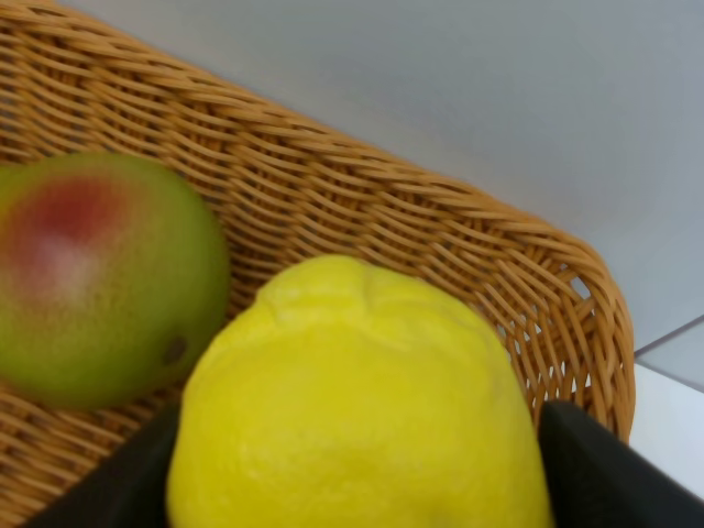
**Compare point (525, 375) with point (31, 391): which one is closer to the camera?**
Point (31, 391)

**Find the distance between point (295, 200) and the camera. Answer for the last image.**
22.0 centimeters

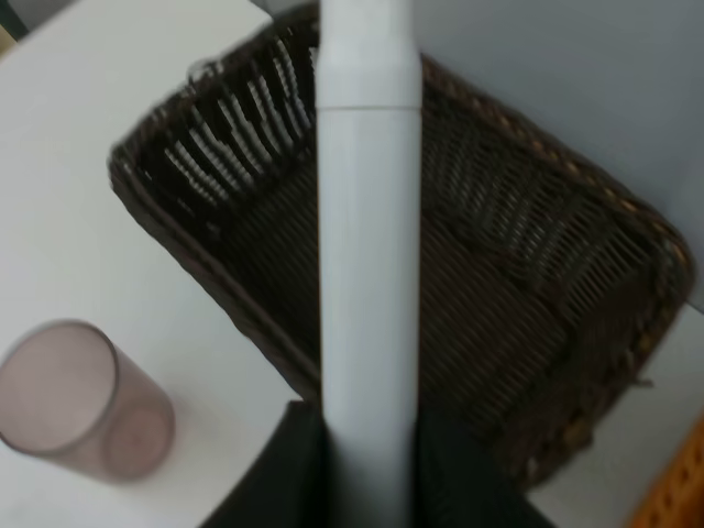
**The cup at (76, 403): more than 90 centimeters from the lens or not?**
No

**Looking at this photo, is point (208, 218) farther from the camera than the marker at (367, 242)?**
Yes

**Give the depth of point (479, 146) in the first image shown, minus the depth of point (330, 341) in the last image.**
11.6 centimeters

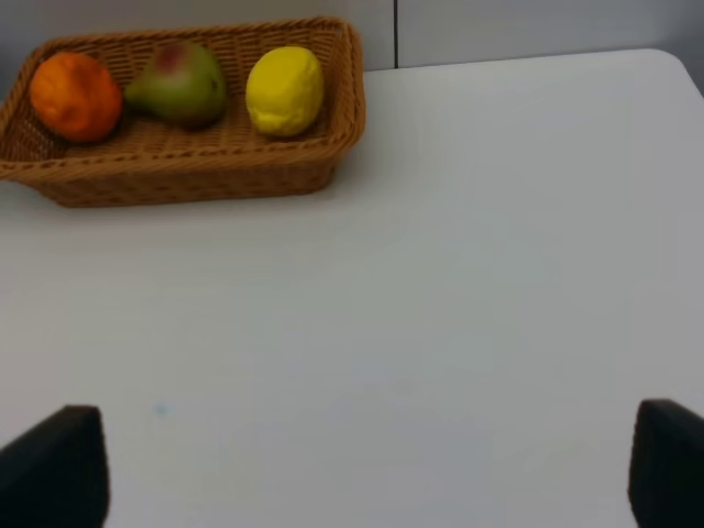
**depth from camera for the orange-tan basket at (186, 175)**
51.4 centimeters

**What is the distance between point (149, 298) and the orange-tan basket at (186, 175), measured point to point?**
10.0 centimeters

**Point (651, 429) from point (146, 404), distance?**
37.1 centimeters

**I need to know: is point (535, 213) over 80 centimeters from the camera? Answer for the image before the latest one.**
No

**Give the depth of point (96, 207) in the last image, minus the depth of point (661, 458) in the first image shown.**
45.3 centimeters

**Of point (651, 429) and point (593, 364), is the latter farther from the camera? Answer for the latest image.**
Yes

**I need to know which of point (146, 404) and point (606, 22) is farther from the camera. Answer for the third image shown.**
Point (606, 22)

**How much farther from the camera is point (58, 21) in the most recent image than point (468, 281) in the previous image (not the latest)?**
18.3 centimeters

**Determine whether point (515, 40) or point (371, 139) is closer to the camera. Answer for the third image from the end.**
Point (515, 40)

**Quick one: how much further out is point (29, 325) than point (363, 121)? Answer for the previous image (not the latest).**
37.9 centimeters

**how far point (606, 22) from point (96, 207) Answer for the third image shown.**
50.0 centimeters

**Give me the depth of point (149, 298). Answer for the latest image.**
48.9 centimeters

